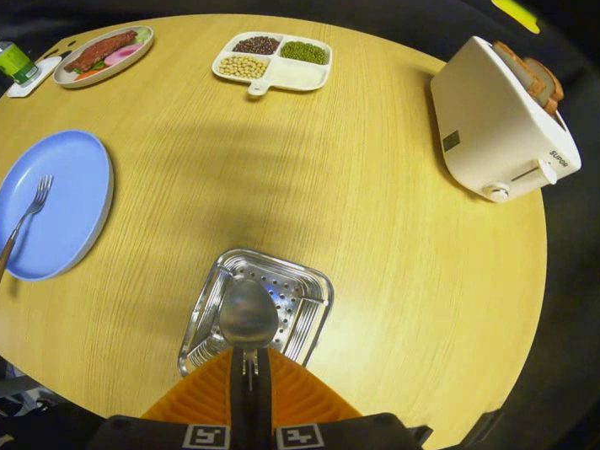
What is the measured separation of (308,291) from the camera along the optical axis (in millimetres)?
249

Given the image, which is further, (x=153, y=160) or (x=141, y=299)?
(x=153, y=160)

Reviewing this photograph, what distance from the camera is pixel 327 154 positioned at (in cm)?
29.9

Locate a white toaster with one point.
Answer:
[495,132]

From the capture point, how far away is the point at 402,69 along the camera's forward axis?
0.376 meters

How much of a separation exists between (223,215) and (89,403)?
308mm

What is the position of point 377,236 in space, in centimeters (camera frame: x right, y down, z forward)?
(8.1, 1.2, 27.8)

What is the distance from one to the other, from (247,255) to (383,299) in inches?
5.69

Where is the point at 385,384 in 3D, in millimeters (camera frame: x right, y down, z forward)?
(99, 187, 236)

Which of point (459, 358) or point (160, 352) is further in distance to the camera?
point (459, 358)

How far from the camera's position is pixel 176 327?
22.8 centimetres

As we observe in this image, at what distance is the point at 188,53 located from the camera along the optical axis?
33.8cm

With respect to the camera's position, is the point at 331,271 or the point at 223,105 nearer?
the point at 331,271

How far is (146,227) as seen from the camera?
0.251 meters

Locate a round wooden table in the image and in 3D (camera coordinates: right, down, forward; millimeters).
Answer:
(365, 210), at (69, -18, 285)

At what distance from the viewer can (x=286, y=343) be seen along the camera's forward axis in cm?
23.3

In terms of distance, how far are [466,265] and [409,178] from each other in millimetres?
135

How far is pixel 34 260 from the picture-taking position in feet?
0.687

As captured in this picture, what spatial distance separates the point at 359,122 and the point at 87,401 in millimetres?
514

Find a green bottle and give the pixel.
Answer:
(12, 60)
